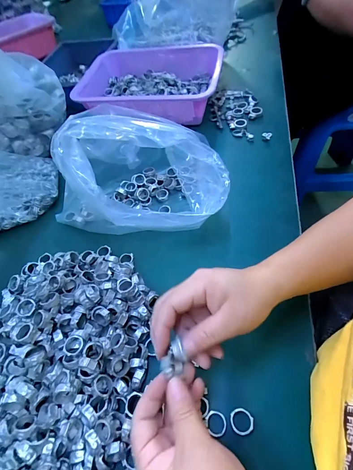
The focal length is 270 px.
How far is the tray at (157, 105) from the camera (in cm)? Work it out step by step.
Edge pixels: (89, 66), (216, 87)
Physical size ≈ 27.8 cm
Size in pixels = √((216 − 89)² + (87 − 66)²) = 129 px
Depth = focal length × physical size / size in pixels = 270 × 27.8 / 129 = 58.2 cm
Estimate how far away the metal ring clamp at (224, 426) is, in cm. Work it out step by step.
Edge pixels: (215, 410), (215, 437)
Physical size ≈ 2.7 cm
Size in pixels = 437 − 410 = 27 px
Depth = focal length × physical size / size in pixels = 270 × 2.7 / 27 = 27.0 cm
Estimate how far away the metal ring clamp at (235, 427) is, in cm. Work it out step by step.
Edge pixels: (241, 407), (242, 436)
Physical size ≈ 2.9 cm
Size in pixels = √((242 − 241)² + (436 − 407)²) = 29 px
Depth = focal length × physical size / size in pixels = 270 × 2.9 / 29 = 27.0 cm
